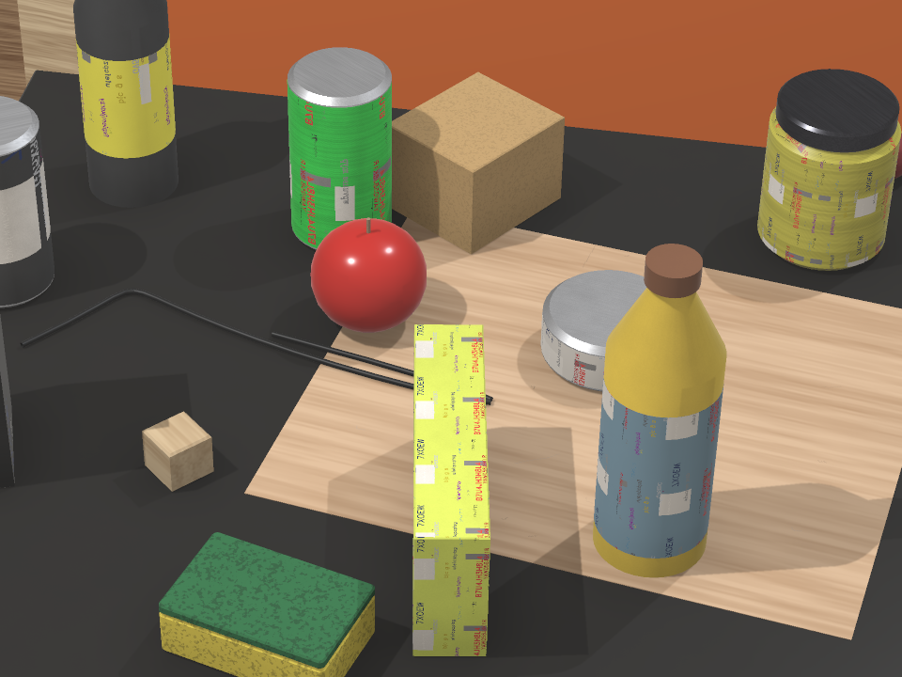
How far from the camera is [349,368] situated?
1540mm

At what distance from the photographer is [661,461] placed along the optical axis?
135.2 centimetres

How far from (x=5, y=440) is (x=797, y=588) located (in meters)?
0.456

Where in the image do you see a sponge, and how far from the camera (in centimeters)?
(265, 613), 133.2 centimeters

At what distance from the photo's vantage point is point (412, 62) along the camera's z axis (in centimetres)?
190.9

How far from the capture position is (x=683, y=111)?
6.219 feet

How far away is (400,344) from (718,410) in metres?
0.276

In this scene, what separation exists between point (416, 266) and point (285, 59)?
43.1 cm

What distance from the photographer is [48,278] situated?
5.233 ft

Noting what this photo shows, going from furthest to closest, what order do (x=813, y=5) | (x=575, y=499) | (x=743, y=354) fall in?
(x=813, y=5), (x=743, y=354), (x=575, y=499)

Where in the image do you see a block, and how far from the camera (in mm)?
[178, 450], 1441 mm

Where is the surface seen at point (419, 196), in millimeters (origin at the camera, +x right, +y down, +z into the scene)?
(-21, -93, 1647)

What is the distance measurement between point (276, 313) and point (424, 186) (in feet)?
0.442

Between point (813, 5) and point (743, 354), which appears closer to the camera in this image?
point (743, 354)

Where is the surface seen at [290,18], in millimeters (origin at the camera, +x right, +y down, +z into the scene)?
(-121, -242, 1902)

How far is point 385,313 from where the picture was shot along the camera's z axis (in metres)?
1.539

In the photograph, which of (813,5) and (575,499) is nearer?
(575,499)

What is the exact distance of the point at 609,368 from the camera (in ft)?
4.397

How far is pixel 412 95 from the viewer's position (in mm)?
1927
